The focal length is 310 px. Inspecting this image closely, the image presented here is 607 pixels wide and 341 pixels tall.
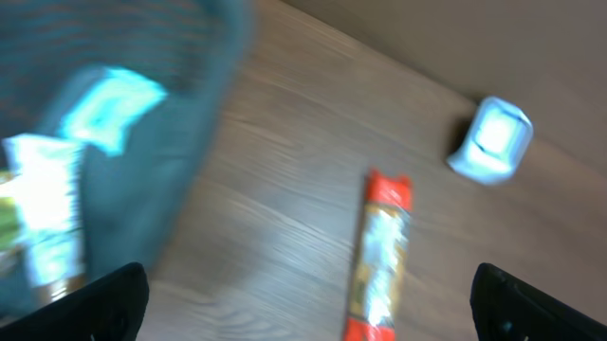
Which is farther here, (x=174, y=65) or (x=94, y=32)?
(x=174, y=65)

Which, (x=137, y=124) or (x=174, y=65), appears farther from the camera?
(x=174, y=65)

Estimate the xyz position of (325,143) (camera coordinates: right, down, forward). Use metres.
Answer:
(0.038, -0.050, 0.557)

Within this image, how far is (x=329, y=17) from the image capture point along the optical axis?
62.0 cm

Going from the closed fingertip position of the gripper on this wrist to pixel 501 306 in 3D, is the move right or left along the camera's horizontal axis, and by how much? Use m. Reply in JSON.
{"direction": "right", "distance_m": 0.048}

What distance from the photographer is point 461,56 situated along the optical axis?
56.8cm

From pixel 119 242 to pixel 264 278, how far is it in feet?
0.71

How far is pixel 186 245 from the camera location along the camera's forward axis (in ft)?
1.55

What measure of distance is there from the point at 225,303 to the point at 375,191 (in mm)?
296

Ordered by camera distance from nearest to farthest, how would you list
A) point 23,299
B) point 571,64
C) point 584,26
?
point 23,299
point 584,26
point 571,64

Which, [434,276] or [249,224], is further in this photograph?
[434,276]

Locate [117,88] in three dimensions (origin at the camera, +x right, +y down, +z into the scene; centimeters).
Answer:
(-28.4, -12.6, 46.3)

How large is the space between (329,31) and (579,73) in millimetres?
431

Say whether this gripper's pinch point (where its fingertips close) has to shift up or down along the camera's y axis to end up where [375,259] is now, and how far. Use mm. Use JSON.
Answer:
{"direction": "down", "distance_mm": 104}

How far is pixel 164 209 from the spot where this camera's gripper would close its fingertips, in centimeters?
41.6

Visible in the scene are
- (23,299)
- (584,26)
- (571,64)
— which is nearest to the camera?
(23,299)

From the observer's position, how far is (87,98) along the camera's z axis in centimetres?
45.3

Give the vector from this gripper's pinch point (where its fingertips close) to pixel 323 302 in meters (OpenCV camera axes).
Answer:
(0.032, 0.178, 0.400)

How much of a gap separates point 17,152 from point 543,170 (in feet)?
2.98

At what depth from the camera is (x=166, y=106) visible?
48.1 centimetres

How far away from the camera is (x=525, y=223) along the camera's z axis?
1.979 ft

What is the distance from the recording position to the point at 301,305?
0.49 meters

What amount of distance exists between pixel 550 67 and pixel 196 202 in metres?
0.63

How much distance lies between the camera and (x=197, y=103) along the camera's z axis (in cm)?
49.5

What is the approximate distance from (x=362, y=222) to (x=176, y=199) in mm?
309

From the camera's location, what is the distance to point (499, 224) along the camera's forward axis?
0.59 meters

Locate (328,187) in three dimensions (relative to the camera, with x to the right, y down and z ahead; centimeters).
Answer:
(4.1, 2.7, 53.9)
